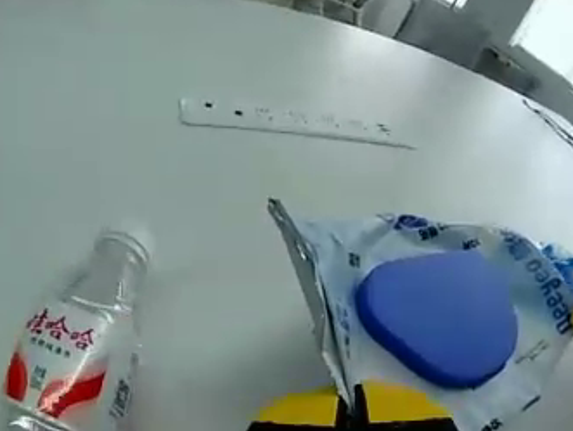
distance camera to the surface at (447, 405) (mm) ... 122
distance from the surface at (414, 303) to the surface at (172, 28) (mm) ... 560
the surface at (520, 73) or the surface at (172, 28) nearer camera ... surface at (172, 28)
the surface at (208, 336) depth from viewpoint (mm) ... 197
